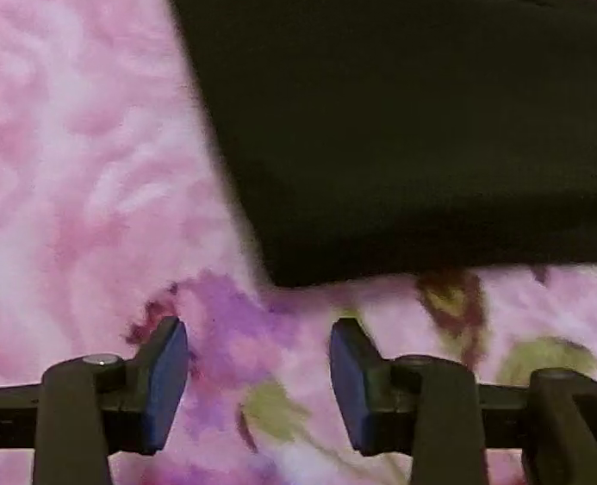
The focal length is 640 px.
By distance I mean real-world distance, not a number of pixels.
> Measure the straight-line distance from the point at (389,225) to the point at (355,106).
about 6.4cm
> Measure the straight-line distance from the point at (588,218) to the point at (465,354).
about 11.2cm
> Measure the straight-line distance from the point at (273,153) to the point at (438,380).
about 16.6cm
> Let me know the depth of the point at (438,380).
about 9.8cm
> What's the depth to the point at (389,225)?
about 24.8cm
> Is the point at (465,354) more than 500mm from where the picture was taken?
no
